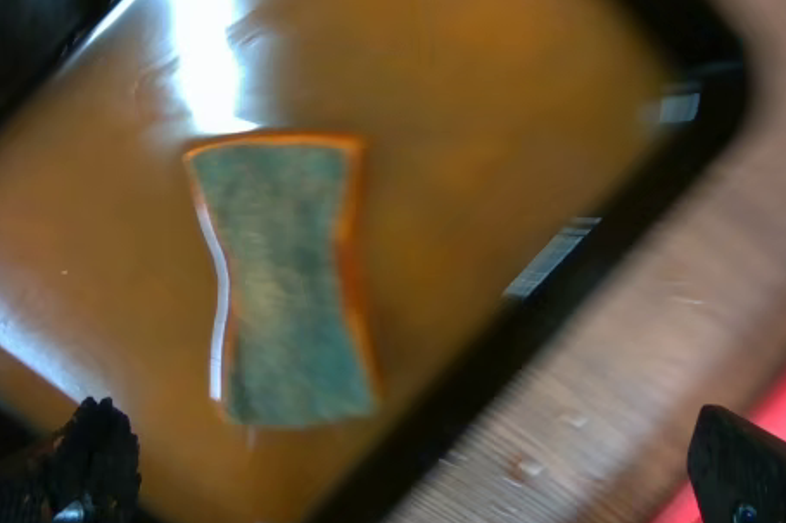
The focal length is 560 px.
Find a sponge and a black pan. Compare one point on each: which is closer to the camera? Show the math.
Sponge: pixel (282, 280), depth ≈ 21.5 cm
Black pan: pixel (702, 92), depth ≈ 23.8 cm
Comparison: 21.5 < 23.8
Answer: sponge
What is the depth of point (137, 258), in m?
0.21
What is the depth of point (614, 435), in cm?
24.8
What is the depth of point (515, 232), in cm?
22.9
